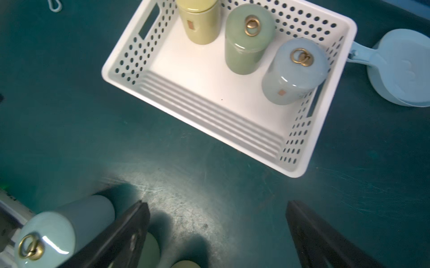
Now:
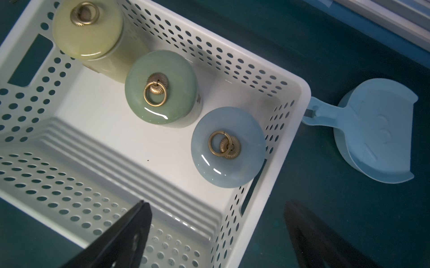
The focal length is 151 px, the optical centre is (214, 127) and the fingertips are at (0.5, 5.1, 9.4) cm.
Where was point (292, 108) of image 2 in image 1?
[342, 41]
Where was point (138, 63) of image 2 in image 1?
[235, 11]
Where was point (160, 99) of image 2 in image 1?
[254, 31]
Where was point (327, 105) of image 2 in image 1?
[364, 47]
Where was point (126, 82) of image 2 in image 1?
[227, 23]
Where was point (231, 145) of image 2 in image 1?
[307, 57]
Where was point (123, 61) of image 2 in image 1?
[207, 22]
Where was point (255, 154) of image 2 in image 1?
[323, 65]
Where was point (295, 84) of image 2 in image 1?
[343, 23]
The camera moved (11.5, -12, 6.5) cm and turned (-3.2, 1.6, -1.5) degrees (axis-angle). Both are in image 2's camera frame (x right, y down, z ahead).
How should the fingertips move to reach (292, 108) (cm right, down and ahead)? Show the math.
Match in image 1: (342, 41)
Lens distortion: small, but non-square pixels can throw off triangulation
Depth ≈ 18.1 cm
Right of the camera = (x − centre x) × depth / focal length = (292 − 214) × 18.1 / 151 = 9.3 cm
Down from the camera = (y − centre y) × depth / focal length = (108 − 127) × 18.1 / 151 = -2.3 cm
Offset = (right, down, depth) − fingertips = (9.3, -2.3, 18.1) − (0.5, 5.1, 9.4) = (8.8, -7.4, 8.7) cm
Is that point where the fingertips would close? no
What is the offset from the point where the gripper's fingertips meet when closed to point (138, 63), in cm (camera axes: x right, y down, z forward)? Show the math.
Match in image 1: (235, 11)
Lens distortion: small
With the camera's turn undone = (235, 11) rotated by (3.2, -1.6, 1.5) degrees = (235, -2)
Parallax in x = 235 − 138 = 97 px
Pixels from centre = 235 − 214 = 21 px
Depth = (focal length × move right − pixels from centre × move ahead) / parallax = (151 × 11.5 − 21 × 6.5) / 97 = (1736.5 − 136.5) / 97 = 1600 / 97 = 16.5 cm
Right of the camera ≈ -8.4 cm
Down from the camera ≈ -6.6 cm
Offset = (right, down, depth) − fingertips = (-8.4, -6.6, 16.5) − (0.5, 5.1, 9.4) = (-8.9, -11.7, 7.1) cm
Is that point where the fingertips would close? no
